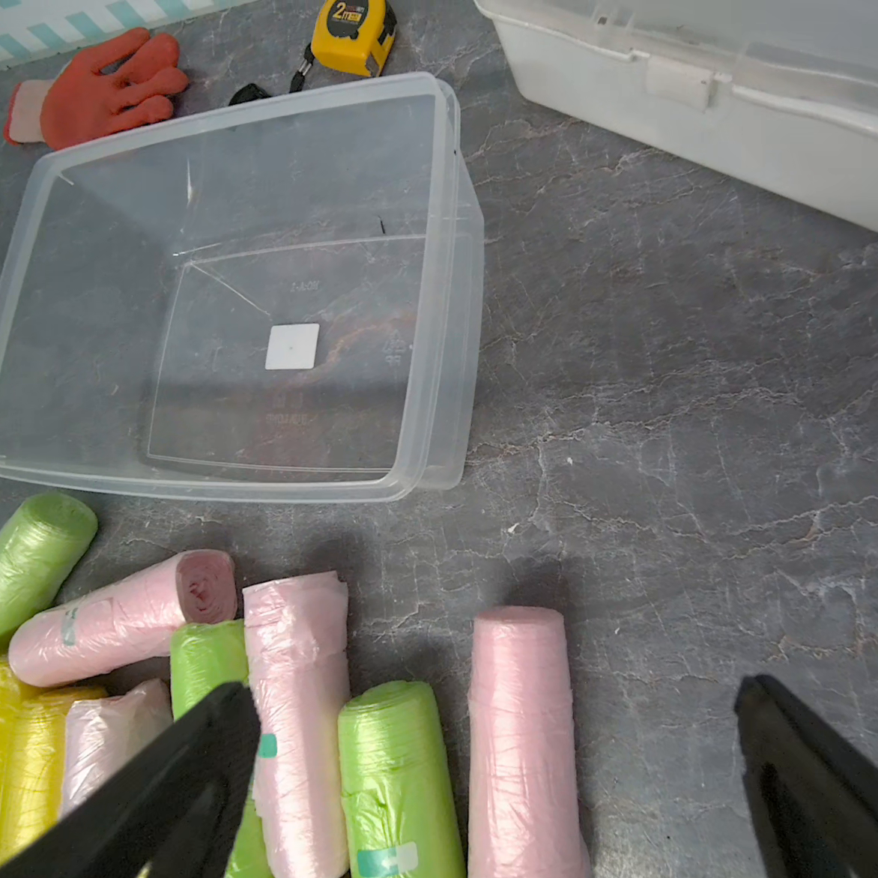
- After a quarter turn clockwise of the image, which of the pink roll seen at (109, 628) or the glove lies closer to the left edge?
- The pink roll
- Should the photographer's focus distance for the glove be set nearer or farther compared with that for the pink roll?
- Farther
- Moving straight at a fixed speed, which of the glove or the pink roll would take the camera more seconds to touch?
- The glove
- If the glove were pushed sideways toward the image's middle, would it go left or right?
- Right
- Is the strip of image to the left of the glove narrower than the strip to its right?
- Yes
